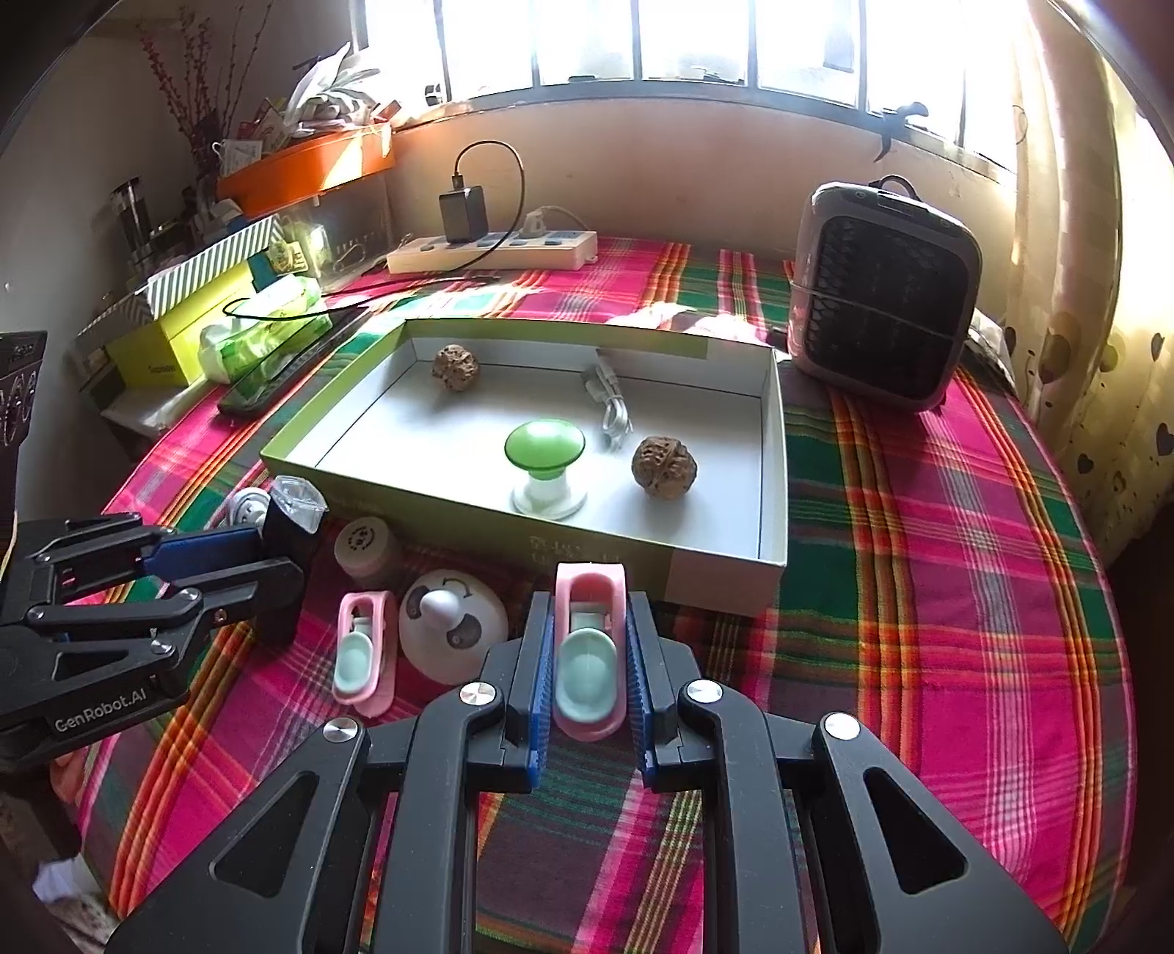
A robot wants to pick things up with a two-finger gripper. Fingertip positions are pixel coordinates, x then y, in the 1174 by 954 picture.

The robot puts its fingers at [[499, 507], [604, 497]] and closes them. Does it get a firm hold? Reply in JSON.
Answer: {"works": true}

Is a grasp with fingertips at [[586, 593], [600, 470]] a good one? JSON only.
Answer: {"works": false, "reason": "slips"}

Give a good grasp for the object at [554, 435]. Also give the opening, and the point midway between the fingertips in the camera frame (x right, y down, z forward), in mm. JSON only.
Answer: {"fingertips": [[490, 494], [610, 476]], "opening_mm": 54, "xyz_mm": [-15, -3, 201]}

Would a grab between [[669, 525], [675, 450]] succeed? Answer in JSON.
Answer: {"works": true}

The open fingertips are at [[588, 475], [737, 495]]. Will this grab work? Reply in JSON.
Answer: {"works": false, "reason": "blocked"}

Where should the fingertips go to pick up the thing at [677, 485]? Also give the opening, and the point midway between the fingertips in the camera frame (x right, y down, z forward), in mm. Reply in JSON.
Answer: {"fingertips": [[650, 433], [670, 548]], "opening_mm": 71, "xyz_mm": [34, -4, 200]}

